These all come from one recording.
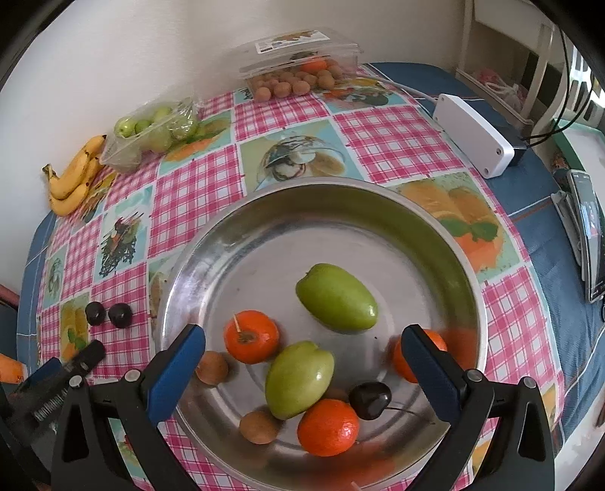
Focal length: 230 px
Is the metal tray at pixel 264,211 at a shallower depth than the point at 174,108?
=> yes
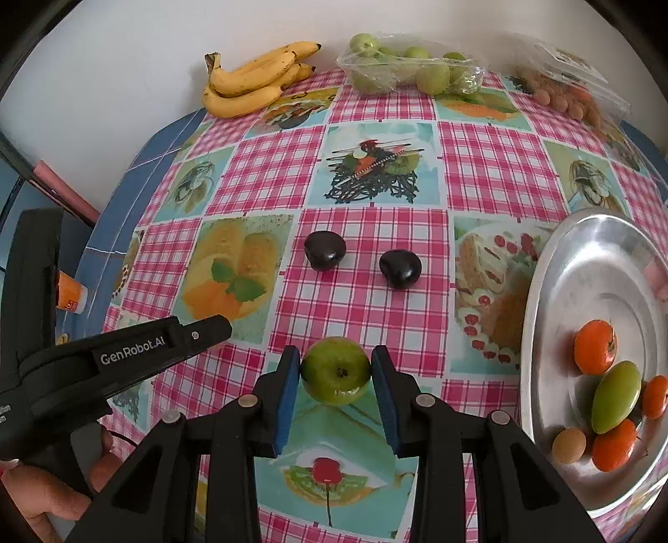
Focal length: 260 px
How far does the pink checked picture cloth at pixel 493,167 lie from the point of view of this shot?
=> 17.8 cm
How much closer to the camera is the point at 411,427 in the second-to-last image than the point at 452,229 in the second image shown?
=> 5.7 cm
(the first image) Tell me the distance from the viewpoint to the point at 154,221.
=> 22.9 cm
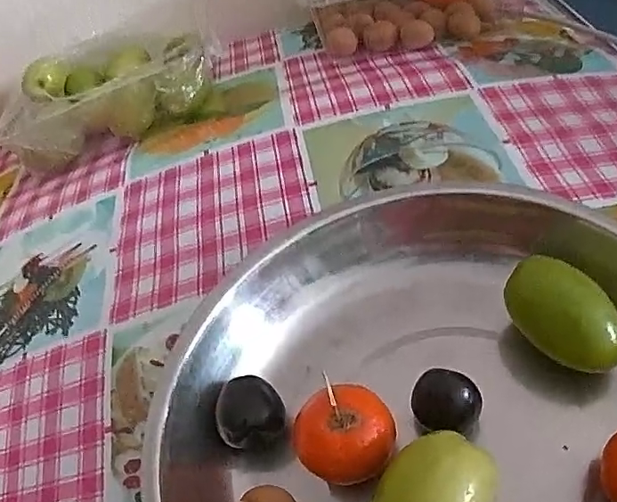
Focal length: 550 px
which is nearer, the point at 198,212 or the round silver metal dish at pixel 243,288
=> the round silver metal dish at pixel 243,288
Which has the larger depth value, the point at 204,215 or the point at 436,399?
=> the point at 204,215
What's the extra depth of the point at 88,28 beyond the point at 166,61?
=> 9.9 cm
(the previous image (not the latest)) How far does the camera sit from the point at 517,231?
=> 15.5 cm
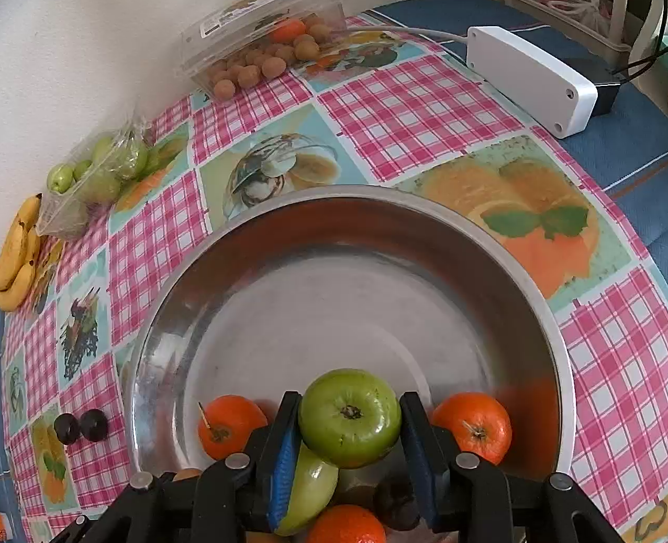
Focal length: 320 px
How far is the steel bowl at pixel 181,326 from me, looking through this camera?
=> 17.8 cm
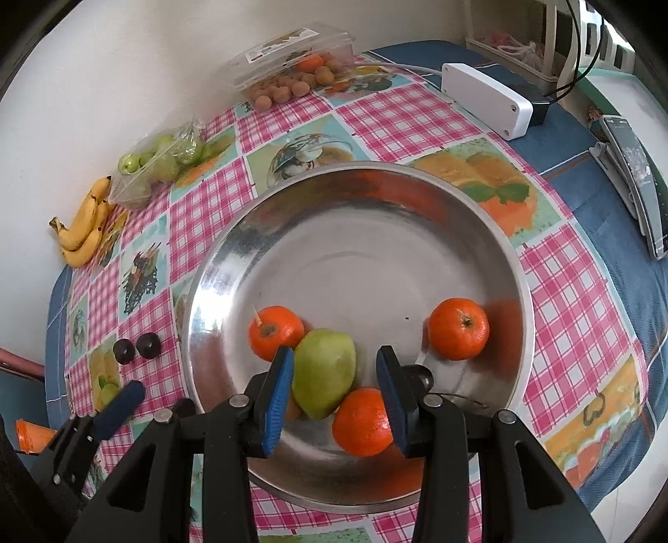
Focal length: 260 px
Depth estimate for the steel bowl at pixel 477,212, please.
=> 13.6 cm
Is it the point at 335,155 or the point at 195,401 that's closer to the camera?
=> the point at 195,401
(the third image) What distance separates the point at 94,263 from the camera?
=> 32.1 cm
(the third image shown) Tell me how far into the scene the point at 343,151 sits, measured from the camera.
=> 33.1 cm
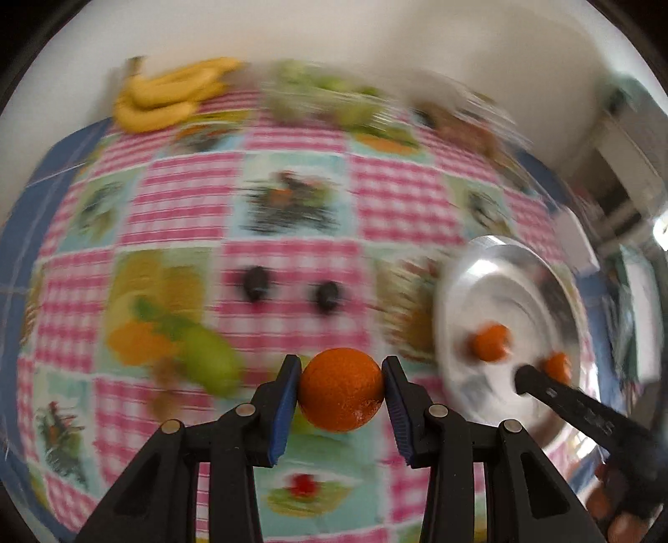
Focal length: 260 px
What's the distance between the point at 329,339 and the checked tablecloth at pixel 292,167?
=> 18.2 cm
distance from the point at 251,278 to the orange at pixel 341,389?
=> 10.9 cm
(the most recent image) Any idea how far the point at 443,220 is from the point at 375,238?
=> 9.2 cm
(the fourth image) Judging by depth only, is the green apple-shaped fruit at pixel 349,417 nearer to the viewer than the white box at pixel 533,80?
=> yes
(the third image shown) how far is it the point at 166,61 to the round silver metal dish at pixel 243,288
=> 22.2 cm
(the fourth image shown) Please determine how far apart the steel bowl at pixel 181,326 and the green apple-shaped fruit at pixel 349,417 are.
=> 13.0 cm
